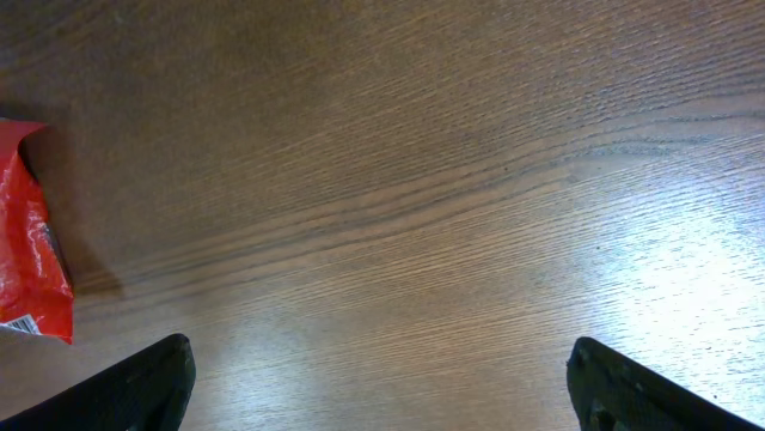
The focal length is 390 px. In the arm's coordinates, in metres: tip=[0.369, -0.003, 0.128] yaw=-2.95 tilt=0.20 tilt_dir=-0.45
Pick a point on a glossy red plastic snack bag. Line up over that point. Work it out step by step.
Glossy red plastic snack bag: pixel (36, 289)
Going straight down, the gripper lands at: (418, 202)
Gap right in the picture ≈ -0.271 m
Gap up in the picture ≈ -0.074 m
Picture right, in the arm's axes = (cos(yaw), sin(yaw)) = (cos(-2.95), sin(-2.95)) = (-0.982, -0.190)
Picture up, in the arm's axes = (-sin(yaw), cos(yaw)) = (0.190, -0.982)
Move = gap right × picture right + gap up × picture up = -0.271 × (-0.982, -0.190) + (-0.074) × (0.190, -0.982) = (0.252, 0.124) m
Target = tip + move = (0.369, -0.003) + (0.252, 0.124) = (0.621, 0.121) m
Distance to move = √(0.252² + 0.124²) = 0.281 m
Lined up already (within 0.02 m)? 0.281 ≥ 0.02, so no
